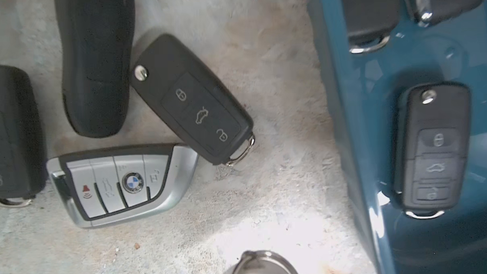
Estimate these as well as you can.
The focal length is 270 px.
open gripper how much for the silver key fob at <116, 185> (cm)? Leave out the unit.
3.7
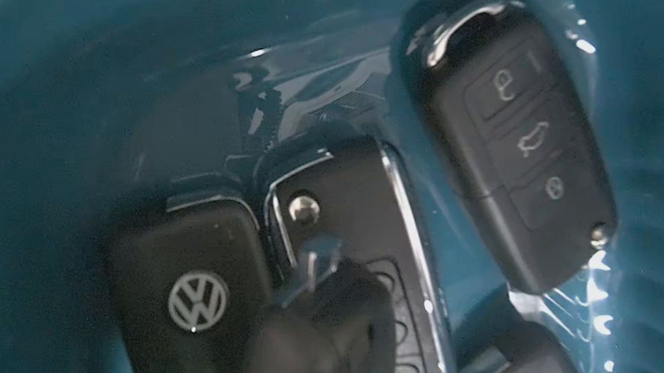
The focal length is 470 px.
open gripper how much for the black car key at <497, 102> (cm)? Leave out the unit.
3.2
